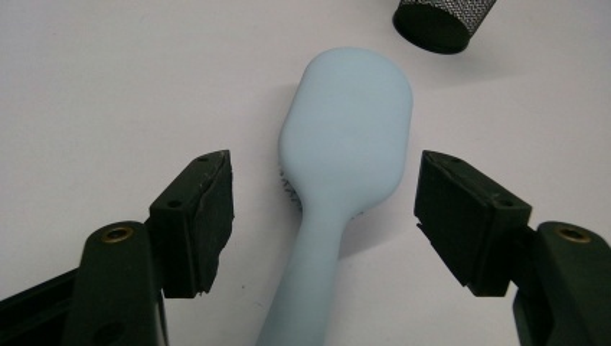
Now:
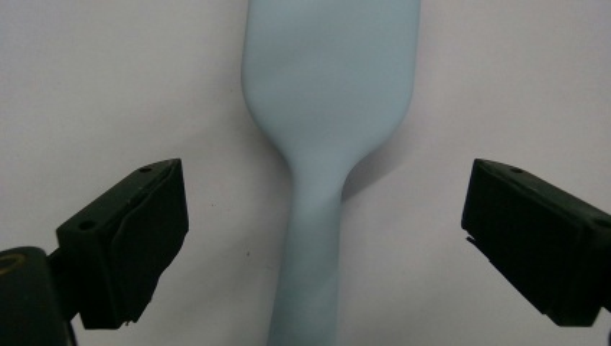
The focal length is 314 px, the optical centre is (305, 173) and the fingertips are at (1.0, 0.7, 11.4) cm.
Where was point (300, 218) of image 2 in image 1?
[308, 231]
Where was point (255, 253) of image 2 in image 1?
[250, 286]
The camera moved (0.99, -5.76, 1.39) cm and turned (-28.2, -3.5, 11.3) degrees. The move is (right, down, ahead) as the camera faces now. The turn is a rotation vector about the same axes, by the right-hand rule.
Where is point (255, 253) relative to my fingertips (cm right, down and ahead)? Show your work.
Match in image 1: (250, 286)
Lens distortion: small
With the camera's turn undone = (250, 286) rotated by (28.2, 3.5, -11.3) degrees = (279, 133)
Parallax in y = 133 - 253 = -120 px
Pixels from centre = 133 - 173 = -40 px
Depth = (focal length * move down - pixels from centre * move ahead) / parallax = (314 * (-5.76) - (-40) * 1.39) / (-120) = (-1808.64 - (-55.6)) / (-120) = -1753.04 / (-120) = 14.6 cm
Right of the camera = (x - centre x) * depth / focal length = (255 - 305) * 14.6 / 314 = -2.3 cm
Down from the camera = (y - centre y) * depth / focal length = (253 - 173) * 14.6 / 314 = 3.7 cm
Offset = (right, down, depth) - fingertips = (-2.3, 3.7, 14.6) - (1.0, 0.7, 11.4) = (-3.3, 3.0, 3.2) cm
Between the fingers? no
